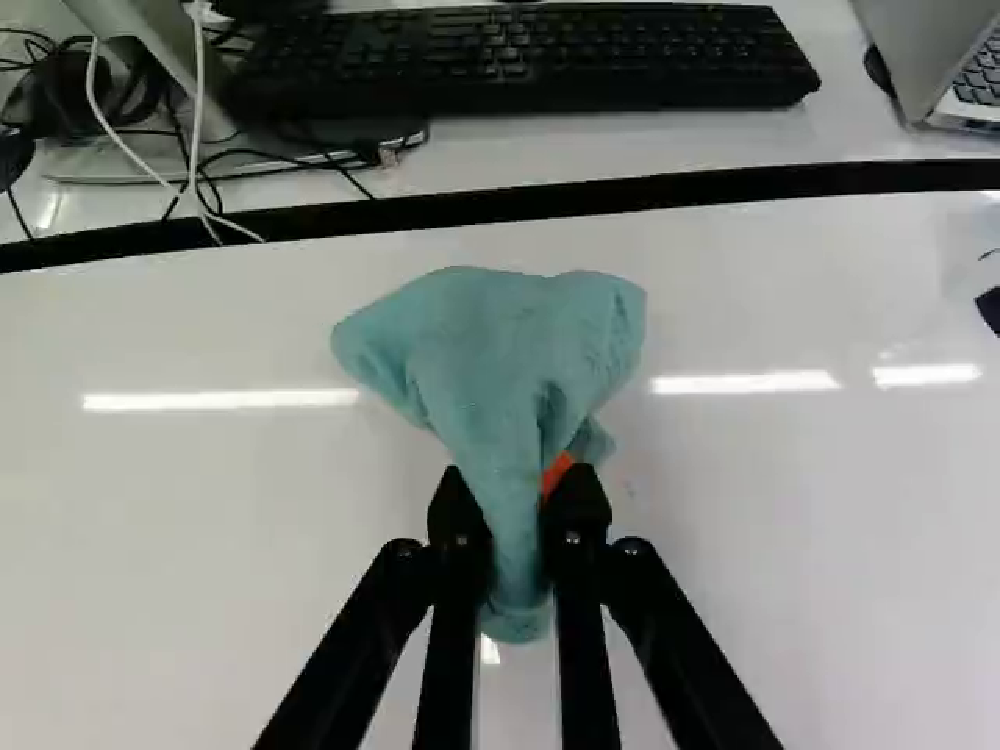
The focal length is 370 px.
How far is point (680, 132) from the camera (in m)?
0.280
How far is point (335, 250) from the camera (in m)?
0.268
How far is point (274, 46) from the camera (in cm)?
29.2
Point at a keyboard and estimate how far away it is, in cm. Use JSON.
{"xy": [516, 60], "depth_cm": 27.0}
